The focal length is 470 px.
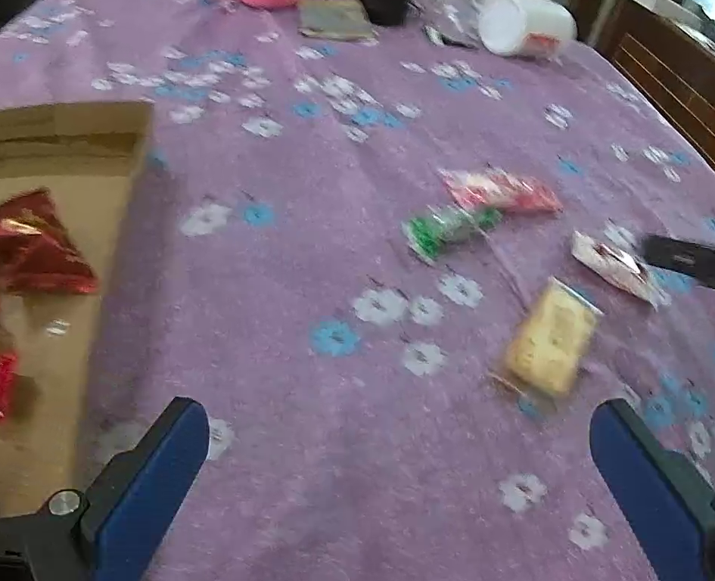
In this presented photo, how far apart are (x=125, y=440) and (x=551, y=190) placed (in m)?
0.307

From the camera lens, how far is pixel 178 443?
98 mm

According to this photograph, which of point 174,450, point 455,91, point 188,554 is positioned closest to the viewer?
point 174,450

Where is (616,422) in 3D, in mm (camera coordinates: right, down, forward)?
(59, 32, 93)

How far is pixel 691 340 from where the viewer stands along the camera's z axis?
0.854 feet

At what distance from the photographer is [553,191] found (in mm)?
336

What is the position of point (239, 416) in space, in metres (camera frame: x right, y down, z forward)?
(-0.050, 0.053, 0.186)

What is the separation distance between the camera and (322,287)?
0.776 feet

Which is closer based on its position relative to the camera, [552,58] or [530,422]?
[530,422]

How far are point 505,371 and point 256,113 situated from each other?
9.79 inches

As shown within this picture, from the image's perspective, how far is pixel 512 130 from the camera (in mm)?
386

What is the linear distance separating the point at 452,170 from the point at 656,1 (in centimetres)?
119.9

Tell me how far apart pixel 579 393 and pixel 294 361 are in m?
0.146

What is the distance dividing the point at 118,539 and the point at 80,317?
0.515 feet

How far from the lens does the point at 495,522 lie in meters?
0.172

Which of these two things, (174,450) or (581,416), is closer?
(174,450)

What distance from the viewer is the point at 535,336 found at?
8.98 inches

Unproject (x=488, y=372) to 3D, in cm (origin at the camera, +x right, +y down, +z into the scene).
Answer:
(6.4, 4.1, 22.2)

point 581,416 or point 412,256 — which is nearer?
point 581,416

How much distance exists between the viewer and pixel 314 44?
432 millimetres

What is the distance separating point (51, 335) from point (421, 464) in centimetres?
17.9

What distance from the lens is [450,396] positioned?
0.688 ft

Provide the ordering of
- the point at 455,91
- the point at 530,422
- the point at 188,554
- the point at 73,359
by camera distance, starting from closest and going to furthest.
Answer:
the point at 188,554 → the point at 73,359 → the point at 530,422 → the point at 455,91
